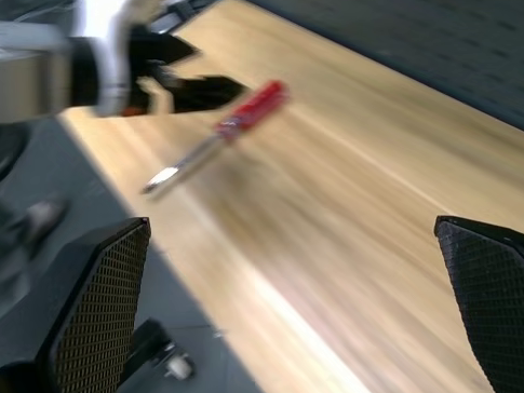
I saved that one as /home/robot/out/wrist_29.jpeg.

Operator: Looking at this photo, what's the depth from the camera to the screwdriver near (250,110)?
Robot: 43.0 centimeters.
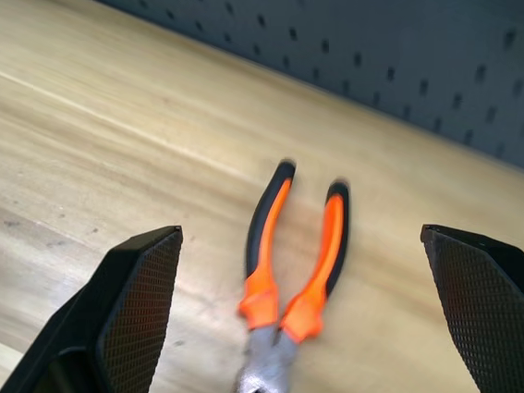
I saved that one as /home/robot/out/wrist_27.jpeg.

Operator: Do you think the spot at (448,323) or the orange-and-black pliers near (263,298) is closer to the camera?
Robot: The spot at (448,323).
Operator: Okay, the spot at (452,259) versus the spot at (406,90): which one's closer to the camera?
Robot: The spot at (452,259).
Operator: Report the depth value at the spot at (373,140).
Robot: 26.6 centimeters.
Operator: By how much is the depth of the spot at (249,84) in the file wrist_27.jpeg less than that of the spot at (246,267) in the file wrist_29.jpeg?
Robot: 7.8 centimeters.
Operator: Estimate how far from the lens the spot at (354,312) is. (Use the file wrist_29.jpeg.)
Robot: 30.5 centimeters.
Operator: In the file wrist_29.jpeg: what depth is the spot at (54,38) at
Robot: 26.4 centimeters.
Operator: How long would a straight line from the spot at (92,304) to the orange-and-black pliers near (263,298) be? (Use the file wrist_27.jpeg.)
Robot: 12.9 centimeters.
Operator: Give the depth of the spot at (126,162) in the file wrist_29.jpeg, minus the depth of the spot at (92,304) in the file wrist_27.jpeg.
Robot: 39.2 centimeters.
